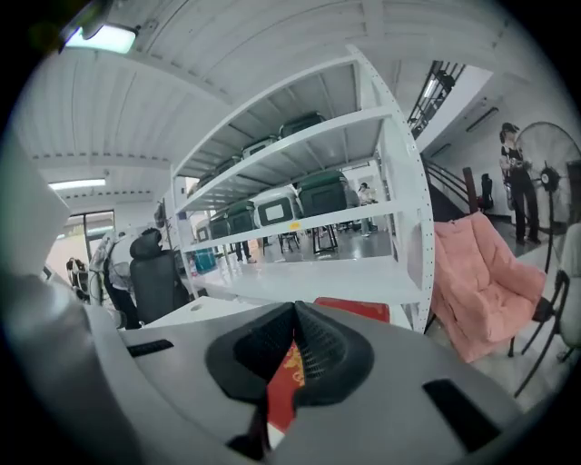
Measured from the camera, point <182, 310> is 49.3cm away.
In this image, the depth of point <182, 319> is roughly 42.1cm.
Relative to the camera, point <329, 203> sits at a depth of 77.8cm.
